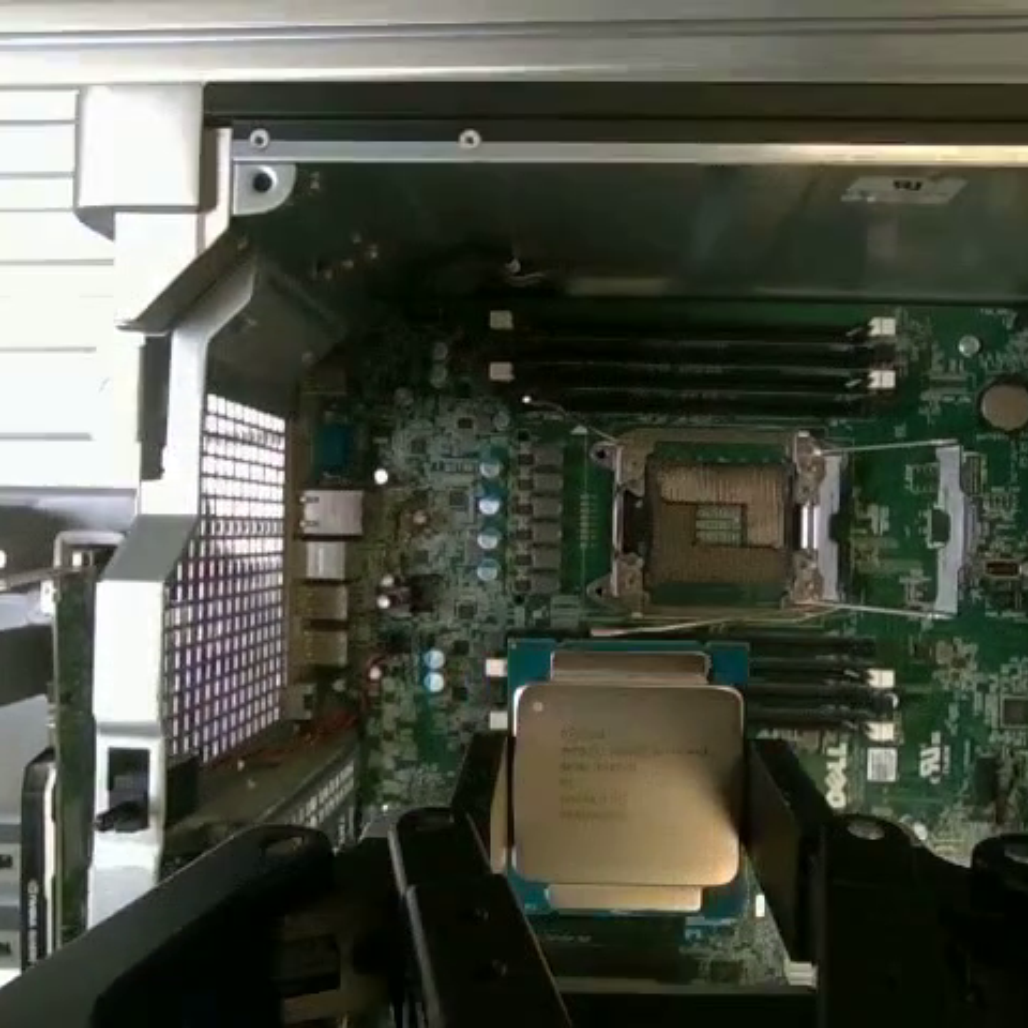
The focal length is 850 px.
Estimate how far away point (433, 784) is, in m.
0.346
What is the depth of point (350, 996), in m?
0.097
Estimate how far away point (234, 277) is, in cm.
21.6
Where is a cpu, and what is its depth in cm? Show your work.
Position in the image: (626, 799)
Opposite edges: (620, 913), (627, 645)
Size in pixels = √((627 − 620)² + (913 − 645)²) = 268 px
True size ≈ 4.4 cm
Depth = focal length × true size / size in pixels = 850 × 4.4 / 268 = 14.0 cm
